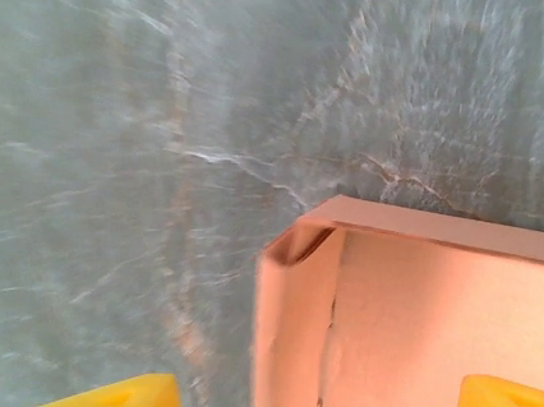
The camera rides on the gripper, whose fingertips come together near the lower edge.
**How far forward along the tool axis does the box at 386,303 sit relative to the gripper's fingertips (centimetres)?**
4.4 centimetres

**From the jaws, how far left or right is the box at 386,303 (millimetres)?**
19 millimetres right

